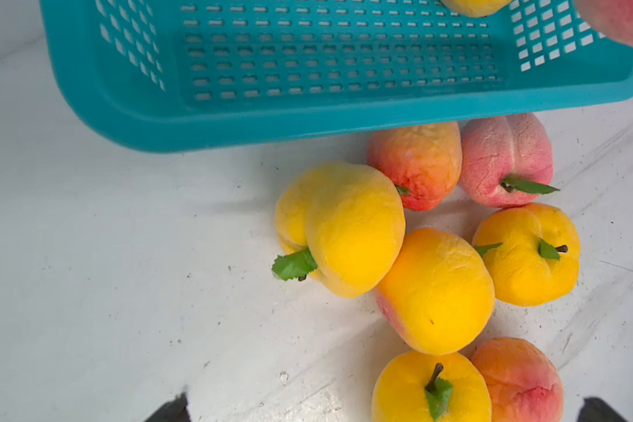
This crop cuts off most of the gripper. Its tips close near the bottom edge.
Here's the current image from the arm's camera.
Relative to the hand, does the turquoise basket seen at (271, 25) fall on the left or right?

Left

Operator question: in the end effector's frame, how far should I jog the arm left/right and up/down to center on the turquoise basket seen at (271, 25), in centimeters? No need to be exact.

7 cm to the left; 6 cm up

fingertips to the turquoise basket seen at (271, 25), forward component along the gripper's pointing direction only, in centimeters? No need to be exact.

23 cm

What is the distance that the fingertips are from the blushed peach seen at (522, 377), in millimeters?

218 mm

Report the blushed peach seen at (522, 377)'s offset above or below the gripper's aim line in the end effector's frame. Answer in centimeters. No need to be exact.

14 cm down

